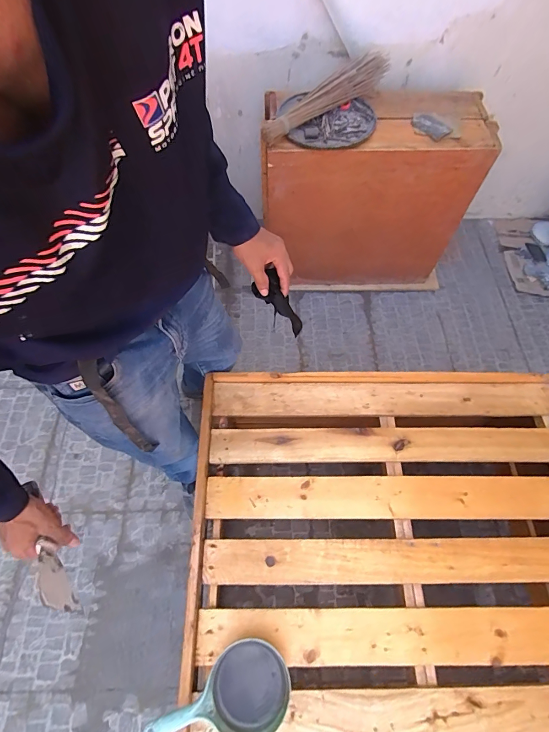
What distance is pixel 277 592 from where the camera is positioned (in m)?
1.071

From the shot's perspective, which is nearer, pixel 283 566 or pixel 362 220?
pixel 283 566

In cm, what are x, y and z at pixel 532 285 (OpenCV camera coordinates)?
(112.0, -34.9, 157.3)

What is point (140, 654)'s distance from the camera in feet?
3.287

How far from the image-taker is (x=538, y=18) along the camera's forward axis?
1129 millimetres

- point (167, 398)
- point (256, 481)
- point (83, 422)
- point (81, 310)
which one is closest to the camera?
point (81, 310)

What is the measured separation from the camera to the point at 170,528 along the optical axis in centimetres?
115.1

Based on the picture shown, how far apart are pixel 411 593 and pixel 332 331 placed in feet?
3.143

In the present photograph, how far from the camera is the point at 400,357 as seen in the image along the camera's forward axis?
1.420 meters

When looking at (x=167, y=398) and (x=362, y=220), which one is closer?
(x=167, y=398)

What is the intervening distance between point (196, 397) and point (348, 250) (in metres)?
0.791

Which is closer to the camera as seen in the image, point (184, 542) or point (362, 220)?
point (184, 542)

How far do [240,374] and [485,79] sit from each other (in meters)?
1.405

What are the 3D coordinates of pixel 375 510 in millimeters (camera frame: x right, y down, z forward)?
(230, 329, 826)

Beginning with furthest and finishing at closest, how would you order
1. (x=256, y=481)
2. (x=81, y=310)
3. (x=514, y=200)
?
(x=514, y=200), (x=256, y=481), (x=81, y=310)

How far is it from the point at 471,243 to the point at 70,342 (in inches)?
70.87

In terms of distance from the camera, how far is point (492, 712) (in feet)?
2.155

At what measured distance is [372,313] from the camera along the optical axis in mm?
1519

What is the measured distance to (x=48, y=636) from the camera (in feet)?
3.366

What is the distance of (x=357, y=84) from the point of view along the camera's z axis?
1.070m

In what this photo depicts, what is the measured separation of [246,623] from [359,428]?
0.488 m

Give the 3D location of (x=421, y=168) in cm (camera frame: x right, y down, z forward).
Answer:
(44.4, -59.9, 109.6)

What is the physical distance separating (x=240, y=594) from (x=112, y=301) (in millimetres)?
988
